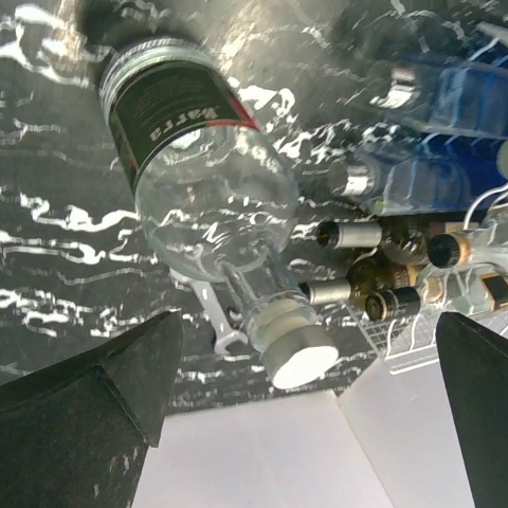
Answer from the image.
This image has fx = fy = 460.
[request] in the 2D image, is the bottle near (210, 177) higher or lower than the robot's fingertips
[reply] higher
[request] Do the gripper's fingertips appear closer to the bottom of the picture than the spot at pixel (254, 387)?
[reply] no
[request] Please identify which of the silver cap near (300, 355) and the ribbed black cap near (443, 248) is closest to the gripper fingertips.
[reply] silver cap
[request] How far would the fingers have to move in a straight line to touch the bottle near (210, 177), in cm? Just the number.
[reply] 12
